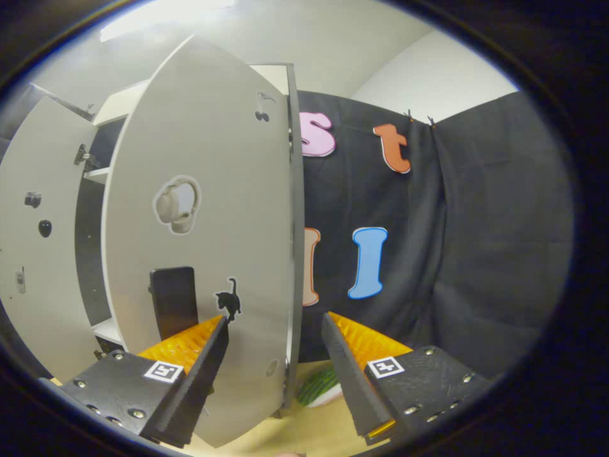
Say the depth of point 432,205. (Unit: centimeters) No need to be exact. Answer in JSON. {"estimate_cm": 83}
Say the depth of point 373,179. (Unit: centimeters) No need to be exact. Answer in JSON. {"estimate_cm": 78}
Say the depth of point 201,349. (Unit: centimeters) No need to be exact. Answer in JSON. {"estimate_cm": 8}
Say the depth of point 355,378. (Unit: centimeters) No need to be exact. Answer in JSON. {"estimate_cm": 7}
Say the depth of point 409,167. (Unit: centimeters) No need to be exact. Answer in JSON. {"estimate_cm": 82}
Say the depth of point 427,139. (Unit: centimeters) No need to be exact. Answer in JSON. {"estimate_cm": 86}
